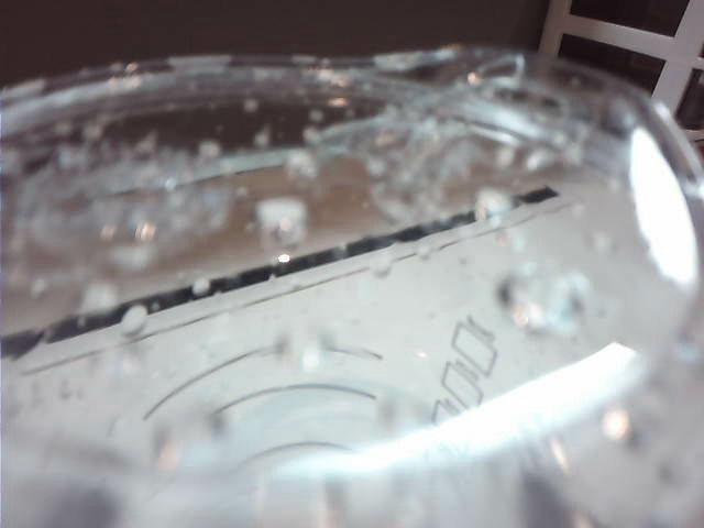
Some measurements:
Can you see whether the point at column 524, row 45 or the point at column 627, row 28 is farther from the camera? Use a full sentence.
Looking at the point at column 524, row 45 and the point at column 627, row 28, the one further back is the point at column 524, row 45.
Relative to the camera, is the point at column 223, row 21 farther off than the point at column 419, row 45? (Y/N)
N
Between the point at column 666, row 50 and the point at column 559, row 20, which is at greater depth? Use a full sentence.
Between the point at column 666, row 50 and the point at column 559, row 20, the greater distance from the camera belongs to the point at column 559, row 20.
